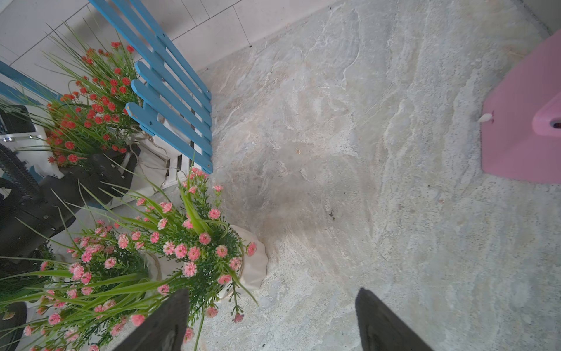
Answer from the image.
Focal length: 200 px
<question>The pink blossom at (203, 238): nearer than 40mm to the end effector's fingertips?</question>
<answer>No.</answer>
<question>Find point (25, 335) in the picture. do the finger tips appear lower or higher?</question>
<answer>Higher.</answer>
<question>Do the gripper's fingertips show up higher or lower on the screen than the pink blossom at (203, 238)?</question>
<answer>Lower.</answer>
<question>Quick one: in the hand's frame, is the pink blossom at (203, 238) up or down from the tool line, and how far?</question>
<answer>Down 29mm.</answer>
